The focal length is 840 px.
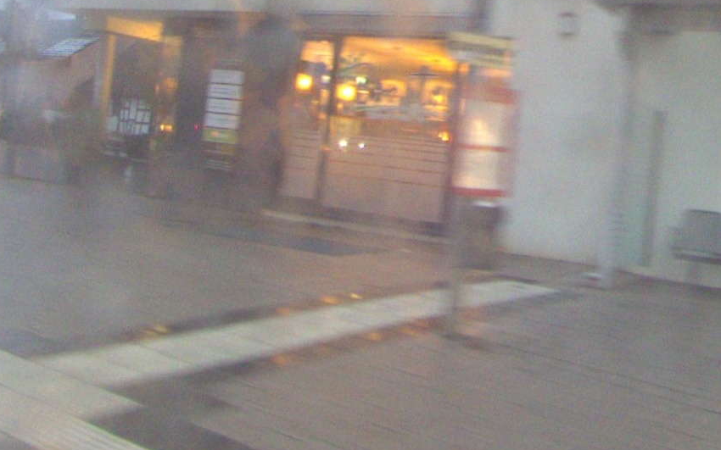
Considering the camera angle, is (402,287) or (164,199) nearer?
(402,287)

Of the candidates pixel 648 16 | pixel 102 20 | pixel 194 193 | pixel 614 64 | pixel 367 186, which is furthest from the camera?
pixel 102 20

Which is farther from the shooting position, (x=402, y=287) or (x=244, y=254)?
(x=244, y=254)

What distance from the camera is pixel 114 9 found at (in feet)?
46.5

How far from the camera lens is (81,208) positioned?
12010 millimetres

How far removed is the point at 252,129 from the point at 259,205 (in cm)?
114

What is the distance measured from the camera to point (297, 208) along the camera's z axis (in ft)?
42.3

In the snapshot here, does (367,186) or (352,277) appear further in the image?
(367,186)

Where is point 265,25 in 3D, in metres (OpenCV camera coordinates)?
(-1.44, -2.95, 13.07)

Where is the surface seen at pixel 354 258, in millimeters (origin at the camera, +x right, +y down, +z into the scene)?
(-53, 348, 9439)

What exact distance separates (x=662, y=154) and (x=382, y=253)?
3.50 meters

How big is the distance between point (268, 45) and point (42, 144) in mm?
5455

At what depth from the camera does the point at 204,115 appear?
45.7 ft

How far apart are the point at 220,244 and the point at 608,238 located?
4.57m

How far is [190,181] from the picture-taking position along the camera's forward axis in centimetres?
1408

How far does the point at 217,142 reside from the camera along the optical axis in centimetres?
1369

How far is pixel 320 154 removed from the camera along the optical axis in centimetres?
1286

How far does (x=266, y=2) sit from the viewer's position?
12319mm

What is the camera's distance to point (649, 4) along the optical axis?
25.7ft

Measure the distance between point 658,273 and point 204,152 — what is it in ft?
24.7

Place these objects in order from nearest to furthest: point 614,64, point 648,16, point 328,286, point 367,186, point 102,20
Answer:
point 328,286
point 648,16
point 614,64
point 367,186
point 102,20

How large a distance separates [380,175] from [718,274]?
4.95 m

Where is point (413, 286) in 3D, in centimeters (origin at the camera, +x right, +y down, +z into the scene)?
(49, 54, 771)
